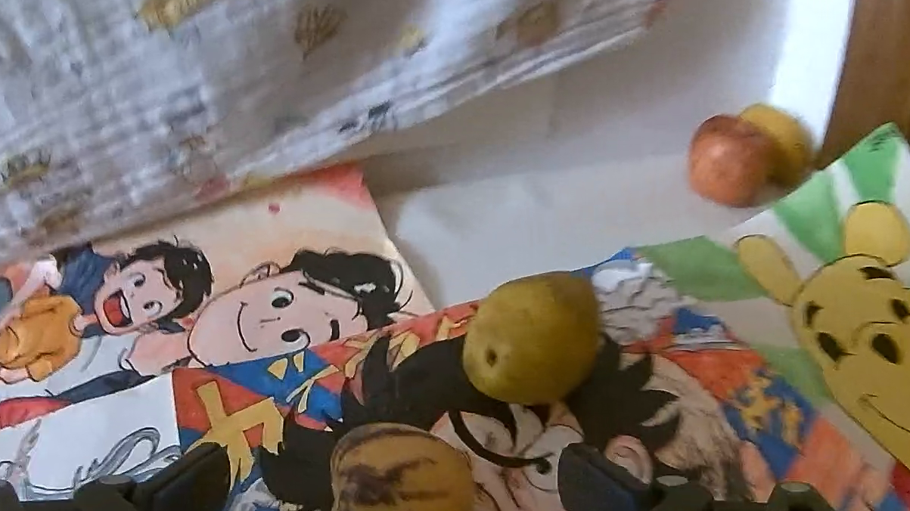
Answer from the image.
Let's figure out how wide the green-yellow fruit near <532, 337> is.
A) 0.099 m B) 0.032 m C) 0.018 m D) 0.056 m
D
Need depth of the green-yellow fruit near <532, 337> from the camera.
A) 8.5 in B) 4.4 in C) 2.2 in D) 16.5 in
A
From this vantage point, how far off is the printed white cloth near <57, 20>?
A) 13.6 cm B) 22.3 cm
B
